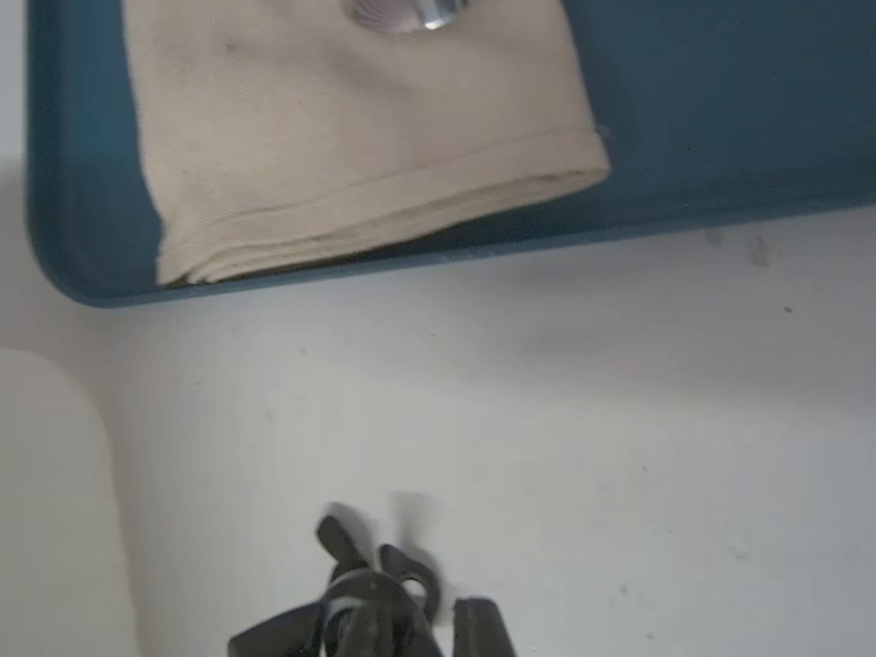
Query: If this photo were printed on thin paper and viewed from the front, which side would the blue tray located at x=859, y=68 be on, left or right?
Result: right
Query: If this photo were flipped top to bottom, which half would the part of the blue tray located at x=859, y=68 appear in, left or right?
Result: right
